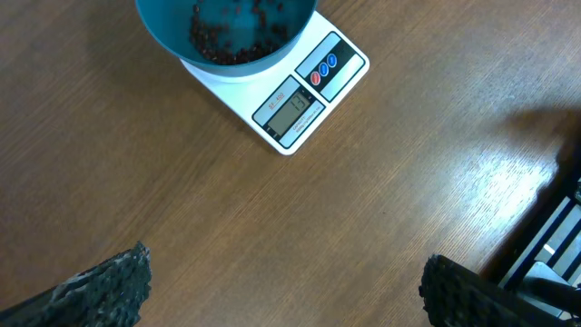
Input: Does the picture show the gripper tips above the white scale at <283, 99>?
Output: No.
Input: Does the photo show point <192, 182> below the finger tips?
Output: No.
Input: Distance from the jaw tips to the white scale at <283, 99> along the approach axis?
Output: It's 0.262 metres.
